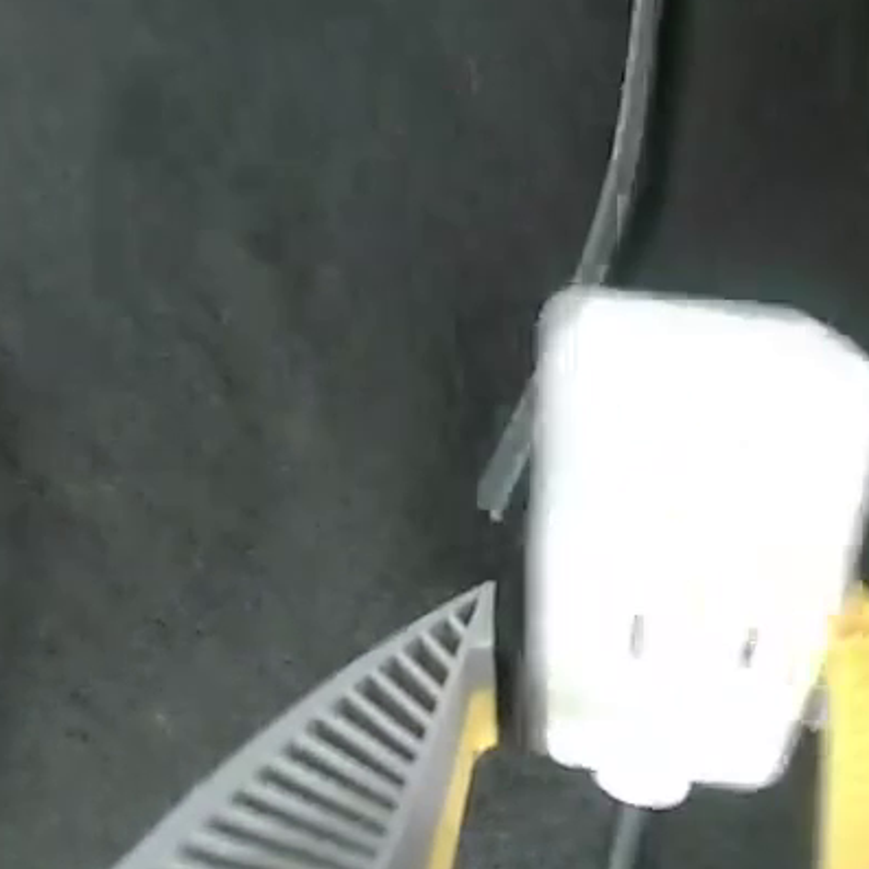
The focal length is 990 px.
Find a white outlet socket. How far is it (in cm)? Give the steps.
Position in the image: (703, 519)
Endpoints: (526, 539), (855, 568)
Size in pixels = sqrt((855 - 526)^2 + (568 - 539)^2) = 330 px
Real size: about 3.6 cm
Depth = focal length * real size / size in pixels = 990 * 3.6 / 330 = 10.8 cm
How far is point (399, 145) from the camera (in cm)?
11.6
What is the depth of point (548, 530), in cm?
11.0
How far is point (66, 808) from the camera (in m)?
0.14
